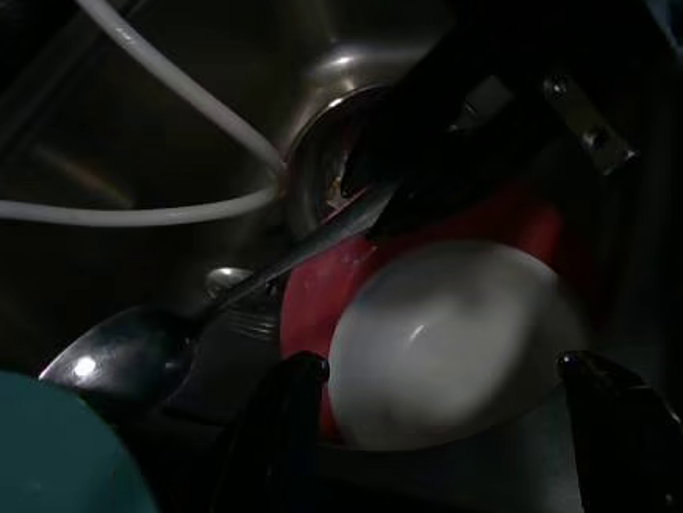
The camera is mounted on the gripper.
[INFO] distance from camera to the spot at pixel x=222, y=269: 52.7 cm
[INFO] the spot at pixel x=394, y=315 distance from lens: 39.8 cm
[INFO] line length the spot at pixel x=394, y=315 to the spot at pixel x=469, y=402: 7.8 cm
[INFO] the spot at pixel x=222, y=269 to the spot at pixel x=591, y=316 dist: 29.6 cm
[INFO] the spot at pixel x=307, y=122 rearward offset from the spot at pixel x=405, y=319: 22.1 cm
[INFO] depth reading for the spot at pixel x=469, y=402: 34.4 cm
